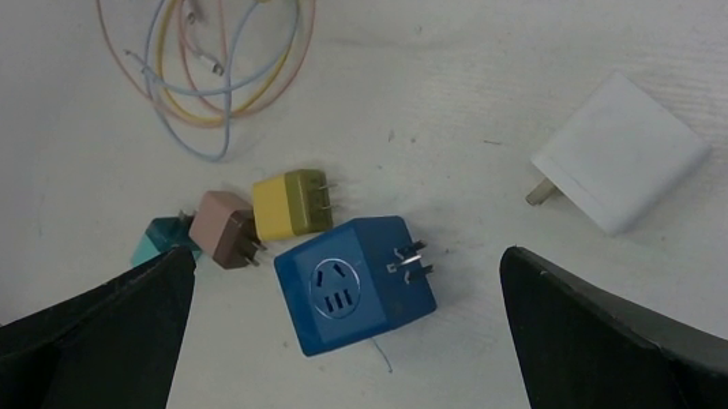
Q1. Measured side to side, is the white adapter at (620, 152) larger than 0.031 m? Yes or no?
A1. yes

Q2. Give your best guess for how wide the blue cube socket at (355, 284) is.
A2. 0.057 m

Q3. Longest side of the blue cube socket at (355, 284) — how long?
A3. 0.080 m

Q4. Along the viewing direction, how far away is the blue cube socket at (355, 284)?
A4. 0.272 m

